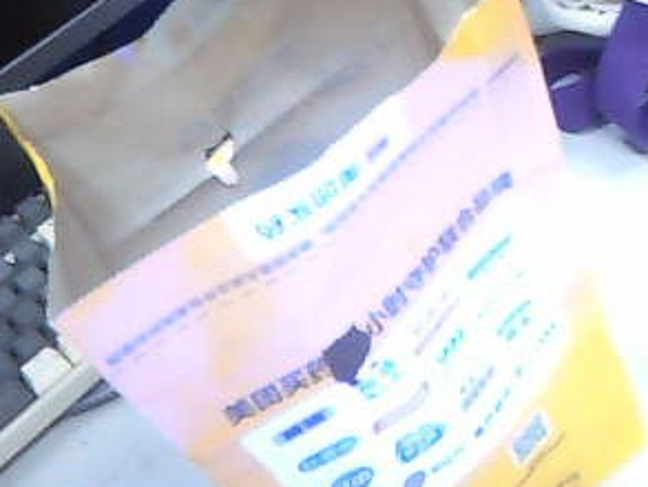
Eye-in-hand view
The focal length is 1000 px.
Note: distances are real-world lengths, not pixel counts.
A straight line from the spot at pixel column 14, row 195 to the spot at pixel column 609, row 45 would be 0.390 m long.
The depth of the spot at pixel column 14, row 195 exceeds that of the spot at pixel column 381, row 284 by 0.383 m.
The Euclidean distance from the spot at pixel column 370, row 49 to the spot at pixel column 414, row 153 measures 0.098 m.
